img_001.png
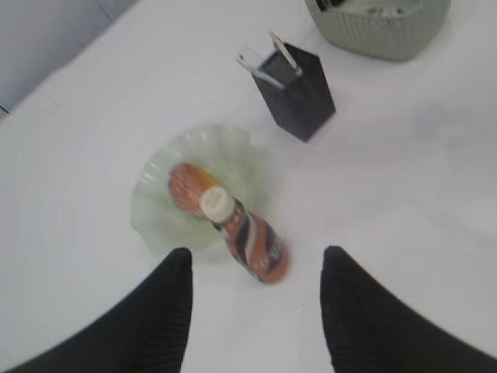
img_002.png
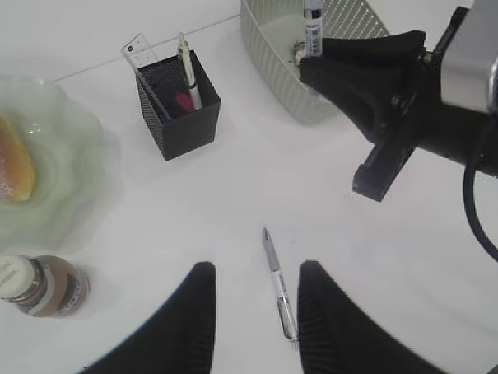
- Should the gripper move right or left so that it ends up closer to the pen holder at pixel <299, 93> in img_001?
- right
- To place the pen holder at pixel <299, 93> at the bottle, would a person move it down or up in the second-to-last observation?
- down
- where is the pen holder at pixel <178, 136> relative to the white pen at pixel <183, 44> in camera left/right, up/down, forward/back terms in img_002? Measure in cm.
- 1.2 centimetres to the left, 9.5 centimetres down and 3.4 centimetres forward
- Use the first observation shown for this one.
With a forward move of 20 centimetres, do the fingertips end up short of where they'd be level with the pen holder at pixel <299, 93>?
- yep
